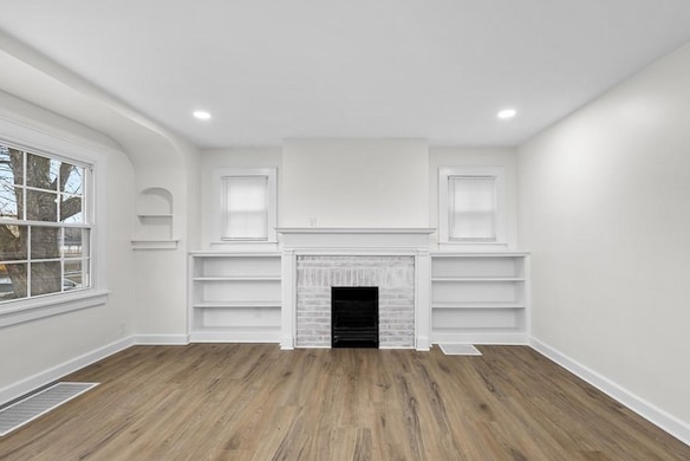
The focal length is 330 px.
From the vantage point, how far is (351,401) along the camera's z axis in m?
2.60

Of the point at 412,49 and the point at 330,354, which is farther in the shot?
the point at 330,354

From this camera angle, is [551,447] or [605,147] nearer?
[551,447]

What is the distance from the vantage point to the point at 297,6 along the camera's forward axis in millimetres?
1801

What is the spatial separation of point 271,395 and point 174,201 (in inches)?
105

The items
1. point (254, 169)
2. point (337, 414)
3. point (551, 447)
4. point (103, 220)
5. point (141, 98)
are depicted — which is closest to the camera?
point (551, 447)

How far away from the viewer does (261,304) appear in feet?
13.8

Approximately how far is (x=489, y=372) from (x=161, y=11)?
374 centimetres

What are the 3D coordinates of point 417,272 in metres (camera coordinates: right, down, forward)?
(0.87, 0.50, 3.92)

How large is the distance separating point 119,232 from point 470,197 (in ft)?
14.2

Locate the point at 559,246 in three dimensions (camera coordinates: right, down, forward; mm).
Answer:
(2244, 169, 3414)

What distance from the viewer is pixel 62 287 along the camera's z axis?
128 inches

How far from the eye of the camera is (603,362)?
9.01ft

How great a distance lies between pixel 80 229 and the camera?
138 inches

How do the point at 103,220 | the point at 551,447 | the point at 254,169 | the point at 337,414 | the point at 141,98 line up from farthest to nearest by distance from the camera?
the point at 254,169 → the point at 103,220 → the point at 141,98 → the point at 337,414 → the point at 551,447

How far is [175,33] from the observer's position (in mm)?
2037

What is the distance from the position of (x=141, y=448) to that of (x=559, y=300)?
3.79m

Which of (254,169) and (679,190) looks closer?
(679,190)

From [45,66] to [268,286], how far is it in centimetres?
296

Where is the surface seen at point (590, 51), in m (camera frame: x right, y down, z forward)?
(1.61, -1.17, 2.17)

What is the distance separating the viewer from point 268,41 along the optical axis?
2.11 metres

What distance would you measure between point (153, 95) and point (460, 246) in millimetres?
3759

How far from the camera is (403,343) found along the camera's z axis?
3.89 metres
